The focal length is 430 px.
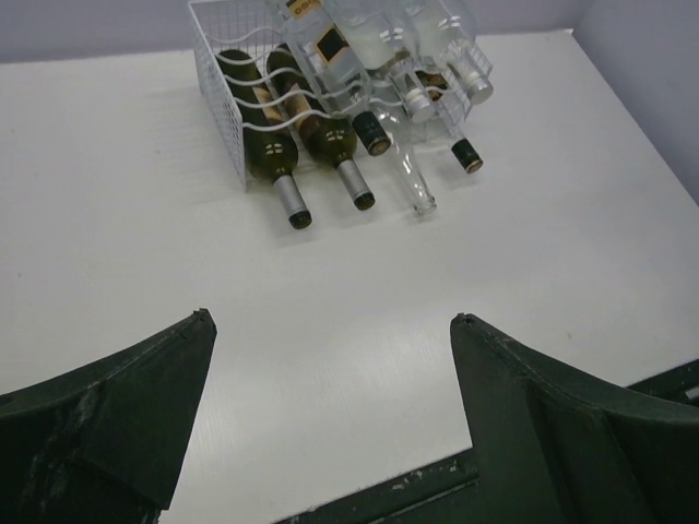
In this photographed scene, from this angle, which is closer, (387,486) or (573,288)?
(387,486)

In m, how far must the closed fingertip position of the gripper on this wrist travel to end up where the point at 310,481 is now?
0.38

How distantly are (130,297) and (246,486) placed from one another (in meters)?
0.26

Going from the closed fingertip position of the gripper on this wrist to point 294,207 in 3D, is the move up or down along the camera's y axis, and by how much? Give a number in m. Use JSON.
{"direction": "up", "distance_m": 0.094}

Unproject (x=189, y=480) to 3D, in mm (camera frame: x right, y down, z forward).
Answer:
(-170, 223, 442)

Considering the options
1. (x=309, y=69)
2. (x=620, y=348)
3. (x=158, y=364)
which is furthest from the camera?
(x=620, y=348)

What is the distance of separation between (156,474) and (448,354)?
1.595ft

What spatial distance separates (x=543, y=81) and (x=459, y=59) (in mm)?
364

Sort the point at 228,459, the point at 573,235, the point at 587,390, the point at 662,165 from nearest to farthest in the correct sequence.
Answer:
the point at 587,390 < the point at 228,459 < the point at 573,235 < the point at 662,165

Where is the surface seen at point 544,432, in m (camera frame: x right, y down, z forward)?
(0.035, 0.031, 0.078)

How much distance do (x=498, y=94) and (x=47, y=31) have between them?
0.74 meters

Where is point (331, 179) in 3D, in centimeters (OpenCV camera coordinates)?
(-3.1, -13.1, 64.2)

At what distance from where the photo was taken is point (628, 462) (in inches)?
2.18

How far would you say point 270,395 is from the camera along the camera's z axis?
0.49 metres

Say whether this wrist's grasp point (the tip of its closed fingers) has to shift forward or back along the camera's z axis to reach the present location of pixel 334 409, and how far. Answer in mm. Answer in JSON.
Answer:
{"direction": "forward", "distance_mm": 350}

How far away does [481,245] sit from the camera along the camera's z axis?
0.64 meters

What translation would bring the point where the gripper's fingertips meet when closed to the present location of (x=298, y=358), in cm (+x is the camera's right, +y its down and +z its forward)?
(-5.8, 9.2, 36.9)

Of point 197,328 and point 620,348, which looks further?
point 620,348

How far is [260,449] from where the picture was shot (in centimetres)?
46.7

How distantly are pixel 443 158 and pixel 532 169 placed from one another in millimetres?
160

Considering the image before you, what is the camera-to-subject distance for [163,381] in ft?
0.35

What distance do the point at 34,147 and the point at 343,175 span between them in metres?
0.43

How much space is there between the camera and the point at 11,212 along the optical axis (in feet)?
1.76

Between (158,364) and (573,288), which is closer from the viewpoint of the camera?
(158,364)

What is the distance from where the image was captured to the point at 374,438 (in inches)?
19.41

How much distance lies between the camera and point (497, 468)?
4.06 inches

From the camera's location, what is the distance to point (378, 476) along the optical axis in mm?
476
